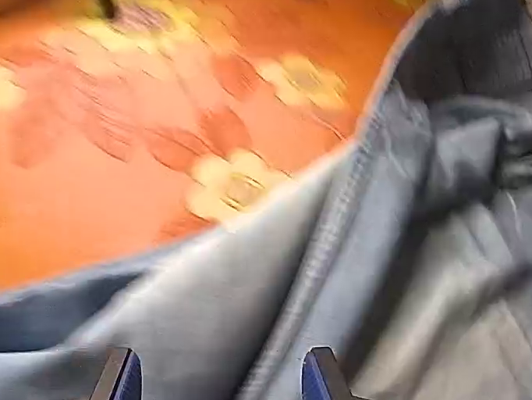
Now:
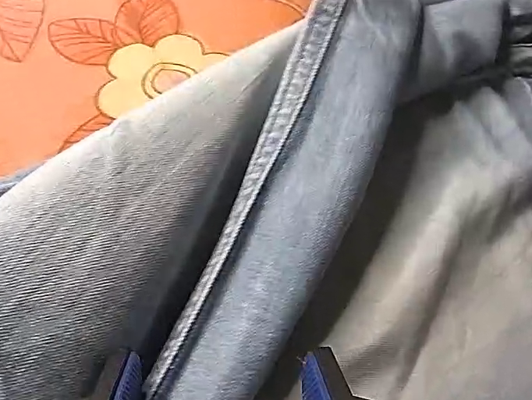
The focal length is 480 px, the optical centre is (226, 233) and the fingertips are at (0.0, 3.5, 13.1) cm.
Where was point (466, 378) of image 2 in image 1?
out of view
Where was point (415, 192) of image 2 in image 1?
[416, 284]
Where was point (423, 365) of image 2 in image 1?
out of view
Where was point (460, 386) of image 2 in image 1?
out of view
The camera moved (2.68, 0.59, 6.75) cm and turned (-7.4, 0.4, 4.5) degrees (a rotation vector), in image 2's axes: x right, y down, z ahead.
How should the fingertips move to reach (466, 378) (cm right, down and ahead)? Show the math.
Same point in image 1: out of view, so can't triangulate
Estimated depth ≈ 14.1 cm
Right of the camera ≈ 8.1 cm
Down from the camera ≈ 4.8 cm
Offset = (right, down, depth) − fingertips = (8.1, 4.8, 14.1) − (0.0, 3.5, 13.1) = (8.1, 1.3, 1.0) cm
Between the fingers? no
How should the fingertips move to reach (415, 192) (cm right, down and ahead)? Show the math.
Same point in image 1: (416, 284)
Lens distortion: too large to triangulate
Estimated depth ≈ 16.4 cm
Right of the camera ≈ 6.9 cm
Down from the camera ≈ -1.5 cm
Offset = (right, down, depth) − fingertips = (6.9, -1.5, 16.4) − (0.0, 3.5, 13.1) = (6.9, -5.0, 3.3) cm
Between the fingers? no
